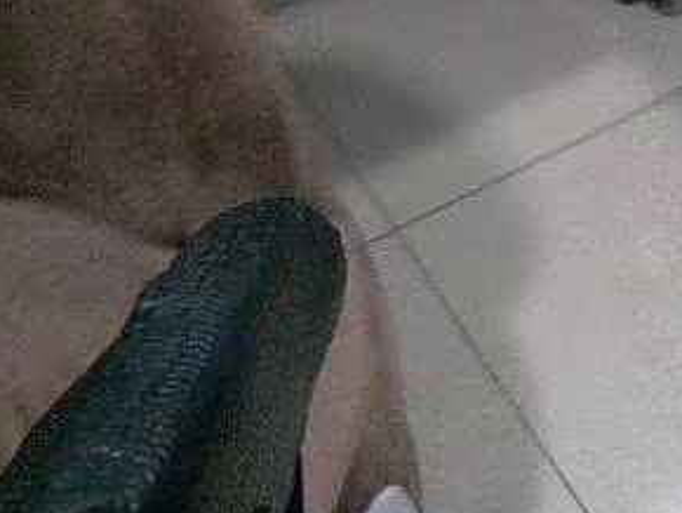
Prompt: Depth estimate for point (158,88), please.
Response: 21.8 in

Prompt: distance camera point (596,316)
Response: 37.9 in

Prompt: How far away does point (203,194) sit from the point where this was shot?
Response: 23.1 in

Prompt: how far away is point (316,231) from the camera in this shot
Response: 3.8 in

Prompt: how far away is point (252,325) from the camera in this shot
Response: 3.0 in

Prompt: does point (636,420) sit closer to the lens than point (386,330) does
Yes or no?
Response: No

